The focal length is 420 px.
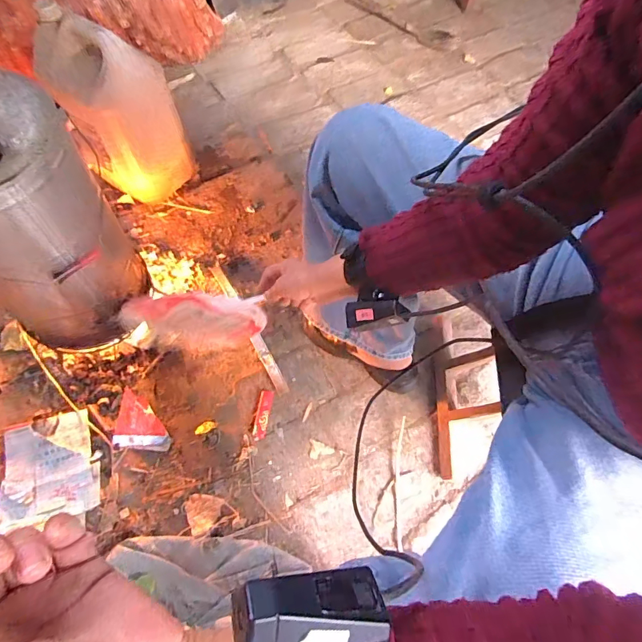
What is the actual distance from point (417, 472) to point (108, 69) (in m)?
0.922

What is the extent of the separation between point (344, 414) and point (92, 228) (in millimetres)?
524

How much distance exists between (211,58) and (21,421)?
1.113 m

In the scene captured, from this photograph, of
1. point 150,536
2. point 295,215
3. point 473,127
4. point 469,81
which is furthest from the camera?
point 469,81

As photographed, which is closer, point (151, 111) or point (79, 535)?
point (79, 535)

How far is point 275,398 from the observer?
0.821 meters

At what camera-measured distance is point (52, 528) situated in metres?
0.206

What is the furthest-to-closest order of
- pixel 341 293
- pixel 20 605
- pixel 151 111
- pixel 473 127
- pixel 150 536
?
pixel 473 127 > pixel 151 111 > pixel 150 536 > pixel 341 293 > pixel 20 605

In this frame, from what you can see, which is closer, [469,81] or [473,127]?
[473,127]

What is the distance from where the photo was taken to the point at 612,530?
0.313 metres

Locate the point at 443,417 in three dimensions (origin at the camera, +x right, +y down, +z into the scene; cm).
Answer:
(22.1, 17.4, 76.6)

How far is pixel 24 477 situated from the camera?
71.9 cm

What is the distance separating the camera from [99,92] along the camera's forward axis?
77.4cm

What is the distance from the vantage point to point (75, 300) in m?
0.635

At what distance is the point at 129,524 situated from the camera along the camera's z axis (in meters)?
0.704

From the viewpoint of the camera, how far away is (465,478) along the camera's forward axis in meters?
0.760

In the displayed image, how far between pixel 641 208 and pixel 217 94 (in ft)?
4.066

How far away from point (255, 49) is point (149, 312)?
1.075 meters

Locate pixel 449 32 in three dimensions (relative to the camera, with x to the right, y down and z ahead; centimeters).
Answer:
(43.5, -97.5, 141.3)

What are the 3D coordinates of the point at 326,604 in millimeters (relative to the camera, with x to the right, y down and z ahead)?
(3, 125, 188)

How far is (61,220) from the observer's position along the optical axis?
54.3 cm

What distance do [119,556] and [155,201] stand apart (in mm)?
741
